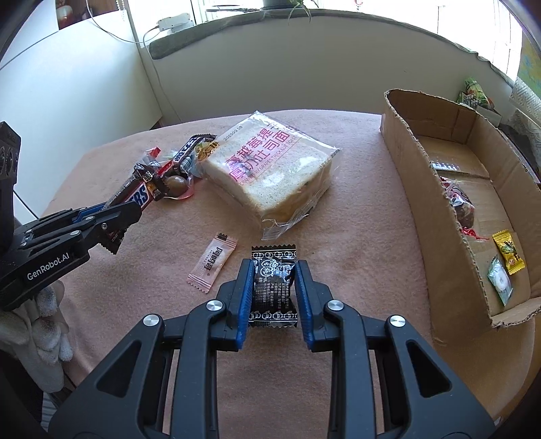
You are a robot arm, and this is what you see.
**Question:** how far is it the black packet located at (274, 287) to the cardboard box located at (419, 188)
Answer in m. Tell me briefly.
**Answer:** Straight line: 0.127 meters.

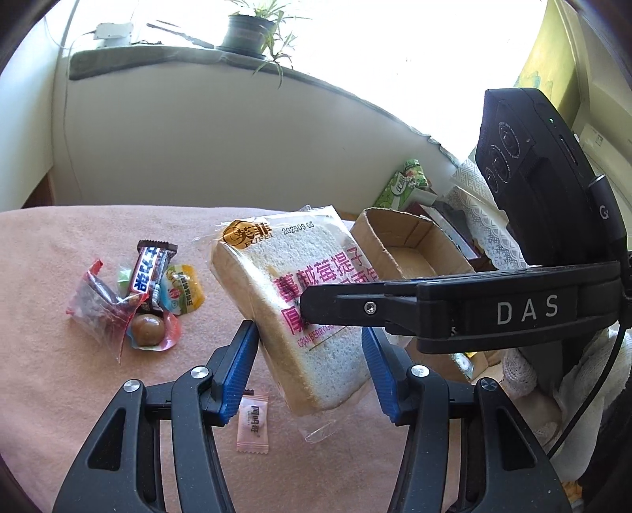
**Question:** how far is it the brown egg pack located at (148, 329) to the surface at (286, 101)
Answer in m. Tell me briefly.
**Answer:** Straight line: 0.616 meters.

